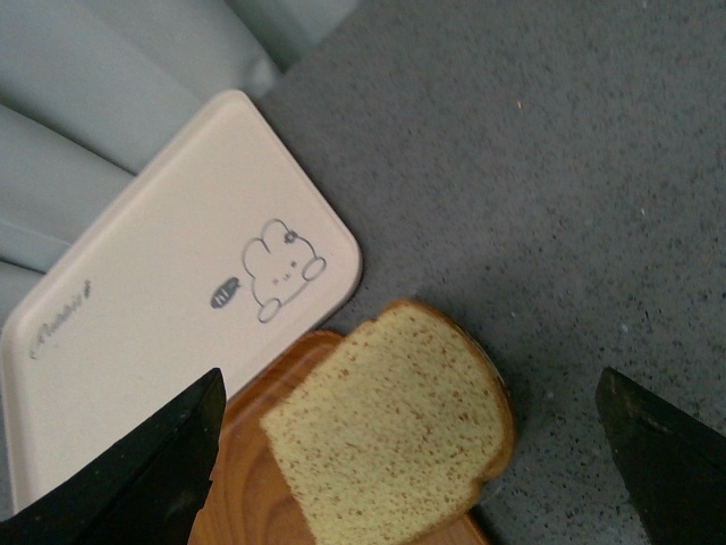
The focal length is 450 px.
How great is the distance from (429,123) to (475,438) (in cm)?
21.9

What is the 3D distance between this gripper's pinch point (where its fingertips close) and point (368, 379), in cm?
15.3

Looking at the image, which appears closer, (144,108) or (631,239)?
(631,239)

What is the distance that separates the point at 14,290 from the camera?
45.7 cm

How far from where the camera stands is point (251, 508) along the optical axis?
29.4 centimetres

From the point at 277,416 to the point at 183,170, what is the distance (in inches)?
10.76

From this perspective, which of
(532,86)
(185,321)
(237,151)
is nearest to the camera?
(532,86)

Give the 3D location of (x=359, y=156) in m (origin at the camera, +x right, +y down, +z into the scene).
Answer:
(-0.003, -0.093, 0.347)

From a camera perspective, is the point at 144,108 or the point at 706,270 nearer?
the point at 706,270

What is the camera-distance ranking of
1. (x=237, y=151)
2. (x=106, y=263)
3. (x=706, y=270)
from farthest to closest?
(x=106, y=263), (x=237, y=151), (x=706, y=270)

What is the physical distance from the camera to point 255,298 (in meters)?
0.348

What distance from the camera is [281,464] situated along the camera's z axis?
27.3 cm

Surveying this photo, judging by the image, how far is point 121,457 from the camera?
0.233 ft

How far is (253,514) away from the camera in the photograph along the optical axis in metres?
0.292

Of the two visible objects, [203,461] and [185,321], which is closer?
[203,461]

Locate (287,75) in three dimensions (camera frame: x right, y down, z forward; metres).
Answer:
(-0.070, -0.186, 0.415)

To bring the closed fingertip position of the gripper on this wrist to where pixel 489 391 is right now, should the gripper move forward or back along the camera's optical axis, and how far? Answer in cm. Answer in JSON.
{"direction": "forward", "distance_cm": 11.3}

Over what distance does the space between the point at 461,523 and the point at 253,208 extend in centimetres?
27.5

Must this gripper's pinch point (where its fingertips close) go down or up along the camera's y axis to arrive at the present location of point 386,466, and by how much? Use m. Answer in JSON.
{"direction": "down", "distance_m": 0.075}

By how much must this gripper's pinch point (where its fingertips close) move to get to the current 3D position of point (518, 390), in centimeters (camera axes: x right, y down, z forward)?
(7.6, 3.8, 14.3)

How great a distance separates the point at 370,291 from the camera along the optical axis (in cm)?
30.7

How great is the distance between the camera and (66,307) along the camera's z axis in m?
0.458

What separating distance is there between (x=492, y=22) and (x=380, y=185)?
145mm

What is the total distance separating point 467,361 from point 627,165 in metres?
0.147

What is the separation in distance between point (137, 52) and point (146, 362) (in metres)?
0.255

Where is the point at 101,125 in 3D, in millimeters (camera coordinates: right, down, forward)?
(-232, -135, 397)

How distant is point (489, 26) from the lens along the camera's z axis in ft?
1.073
